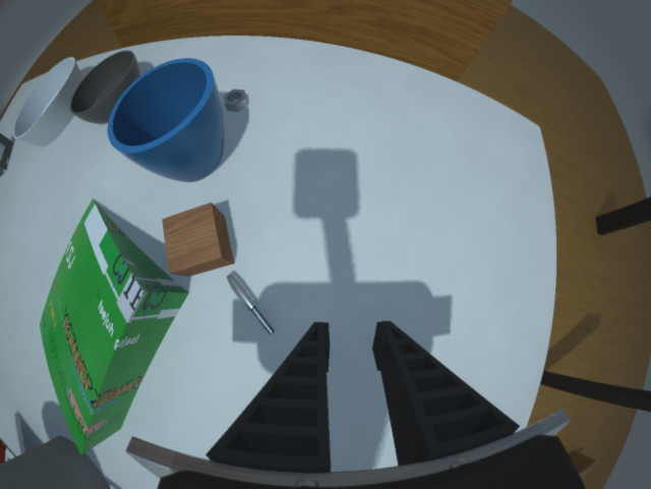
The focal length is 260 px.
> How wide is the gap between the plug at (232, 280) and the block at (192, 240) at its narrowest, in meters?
about 0.006 metres
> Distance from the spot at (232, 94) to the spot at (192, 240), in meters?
about 0.116 metres
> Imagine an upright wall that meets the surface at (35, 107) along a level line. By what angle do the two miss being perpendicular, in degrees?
about 79 degrees
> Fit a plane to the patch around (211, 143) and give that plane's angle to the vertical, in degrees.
about 9 degrees
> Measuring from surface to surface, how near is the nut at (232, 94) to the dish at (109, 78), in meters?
about 0.094 metres
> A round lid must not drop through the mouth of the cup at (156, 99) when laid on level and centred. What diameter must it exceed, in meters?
about 0.057 metres
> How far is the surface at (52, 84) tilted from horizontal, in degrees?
about 79 degrees
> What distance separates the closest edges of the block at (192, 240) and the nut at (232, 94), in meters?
about 0.081 metres
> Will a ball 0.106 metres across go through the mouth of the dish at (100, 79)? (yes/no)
no
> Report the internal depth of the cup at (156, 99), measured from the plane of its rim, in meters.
about 0.059 metres
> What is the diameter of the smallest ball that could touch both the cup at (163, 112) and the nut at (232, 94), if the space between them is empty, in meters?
about 0.018 metres
